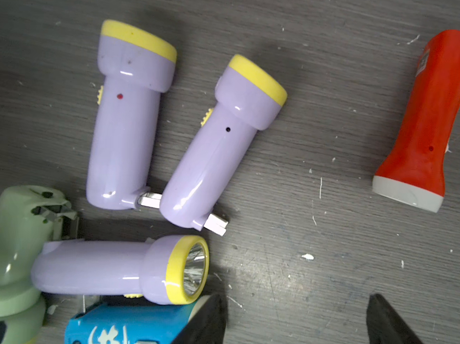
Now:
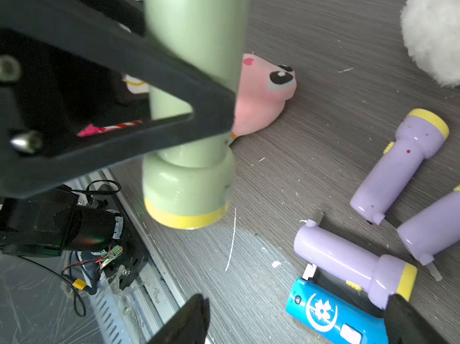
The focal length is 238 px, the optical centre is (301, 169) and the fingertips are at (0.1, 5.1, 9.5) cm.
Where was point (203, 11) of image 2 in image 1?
out of view
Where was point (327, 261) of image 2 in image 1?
[90, 285]
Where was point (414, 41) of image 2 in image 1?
out of view
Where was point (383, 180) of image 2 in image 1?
[108, 150]
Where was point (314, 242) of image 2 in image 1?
[65, 271]
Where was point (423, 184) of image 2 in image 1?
[182, 124]
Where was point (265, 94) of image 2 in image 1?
out of view
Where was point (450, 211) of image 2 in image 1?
[200, 159]
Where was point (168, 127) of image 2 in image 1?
out of view
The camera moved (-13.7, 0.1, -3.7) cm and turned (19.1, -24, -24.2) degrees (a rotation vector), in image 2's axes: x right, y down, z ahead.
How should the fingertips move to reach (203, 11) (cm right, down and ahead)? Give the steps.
Match in image 1: out of view, so can't triangulate
Estimated depth: about 8.3 cm
Right of the camera: about -3.4 cm
Down from the camera: about -5.2 cm
From the fingertips = (right, down, depth) - fingertips = (-3.4, -5.2, 8.3) - (0.1, 5.1, 9.5) = (-3.5, -10.3, -1.2) cm
Between the fingers? no
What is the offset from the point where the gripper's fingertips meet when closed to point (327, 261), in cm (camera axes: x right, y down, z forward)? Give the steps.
Match in image 1: (90, 285)
Lens distortion: small
Without the rotation = (90, 285) rotated by (-19.1, 24, 24.2) degrees = (169, 277)
Parallax in x = 169 - 327 = -158 px
Pixels from centre = 169 - 301 = -132 px
Depth = (focal length * move right - pixels from centre * move ahead) / parallax = (238 * (-13.7) - (-132) * (-3.7)) / (-158) = (-3260.6 - 488.4) / (-158) = -3749 / (-158) = 23.7 cm
Right of the camera: about 2.6 cm
Down from the camera: about 8.6 cm
From the fingertips = (right, down, depth) - fingertips = (2.6, 8.6, 23.7) - (0.1, 5.1, 9.5) = (2.5, 3.5, 14.2) cm
Between the fingers? no
